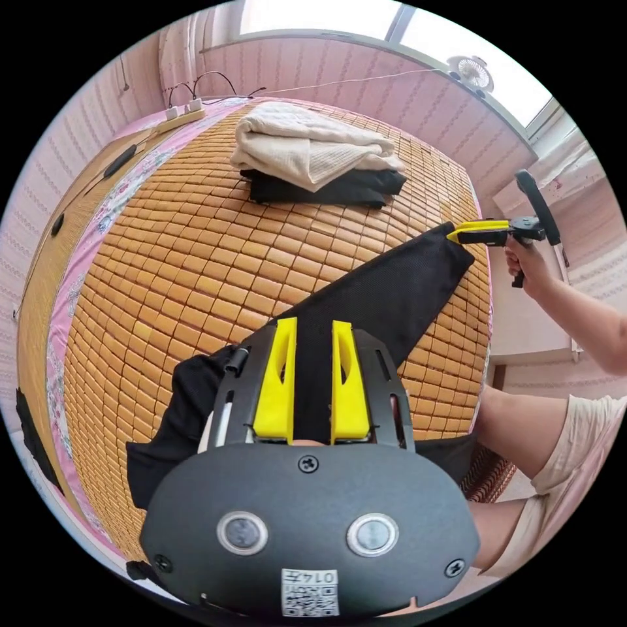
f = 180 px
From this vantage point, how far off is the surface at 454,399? Roughly 26.9 centimetres.
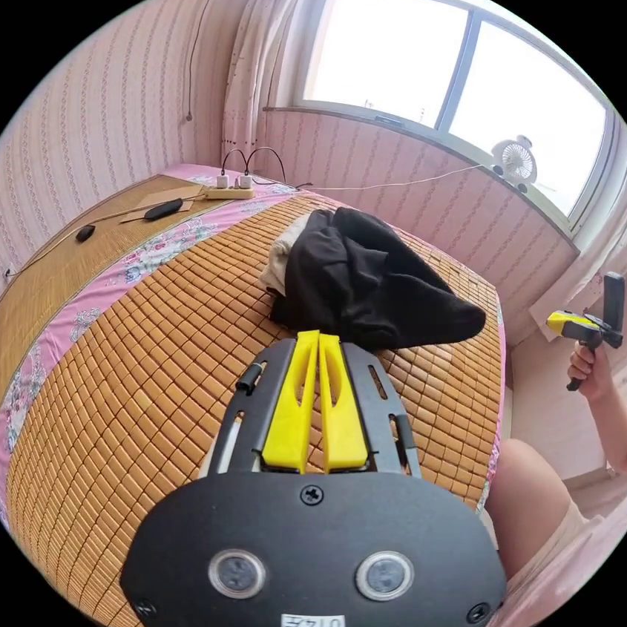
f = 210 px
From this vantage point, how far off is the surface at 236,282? Roughly 48.0 centimetres.
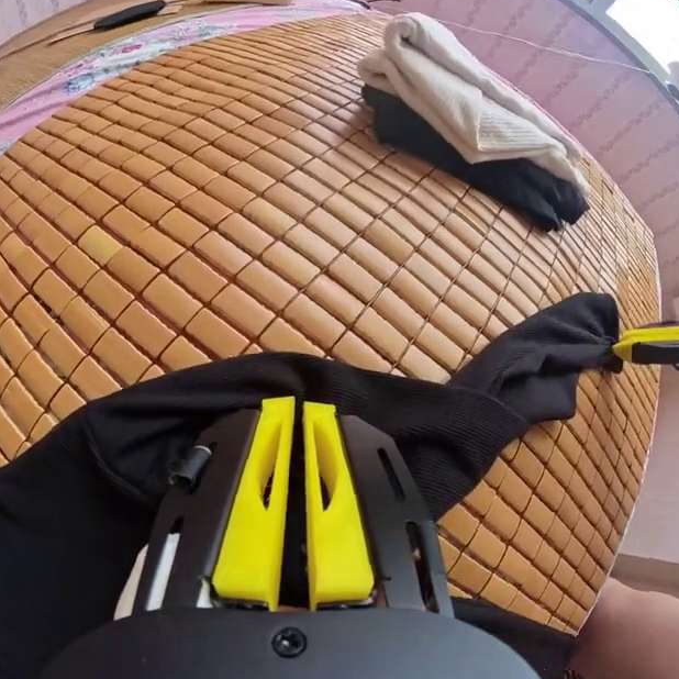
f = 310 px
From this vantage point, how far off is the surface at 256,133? Roughly 28.0 centimetres.
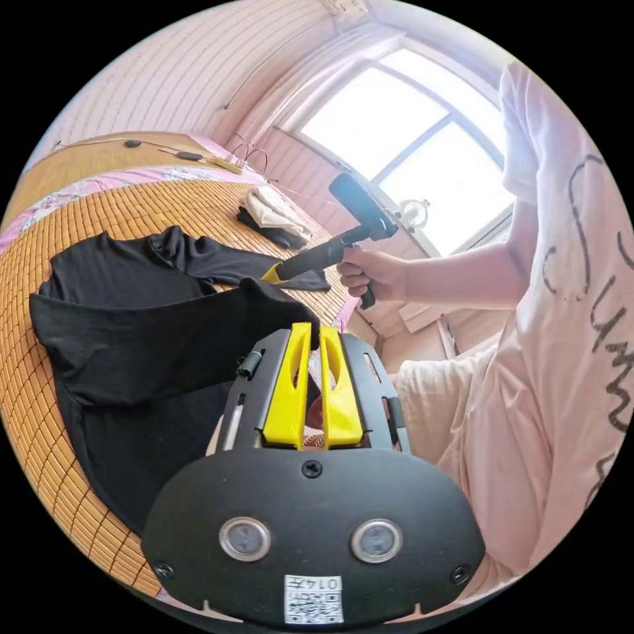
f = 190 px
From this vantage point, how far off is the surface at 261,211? Roughly 64.2 centimetres.
